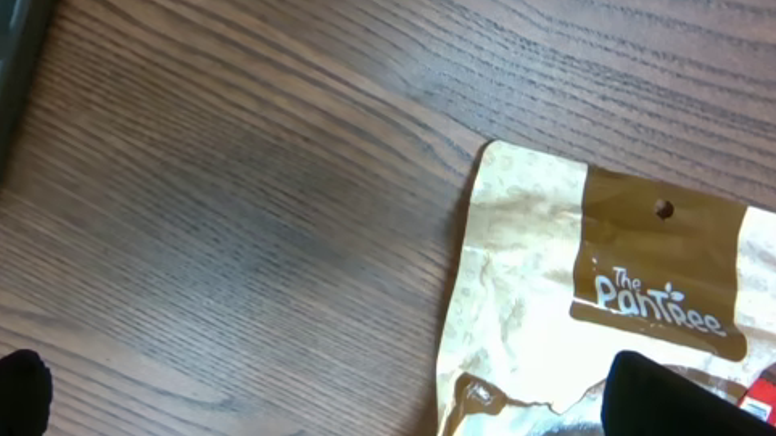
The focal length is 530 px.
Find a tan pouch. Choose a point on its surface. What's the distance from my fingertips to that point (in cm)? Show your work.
Where the fingertips would meet: at (313, 381), depth ≈ 9.5 cm
Tan pouch: at (617, 261), depth ≈ 20.5 cm
Ahead = object depth − fingertip depth = 20.5 − 9.5 = 11.0 cm
Right of the fingertips ≈ 11.9 cm
Down from the fingertips ≈ -0.8 cm
Straight-line distance = √(ahead² + right² + down²) = √(11.0² + 11.9² + (-0.8)²) = 16.2 cm
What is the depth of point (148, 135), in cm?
22.2
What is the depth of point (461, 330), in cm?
22.0
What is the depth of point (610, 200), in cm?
21.2
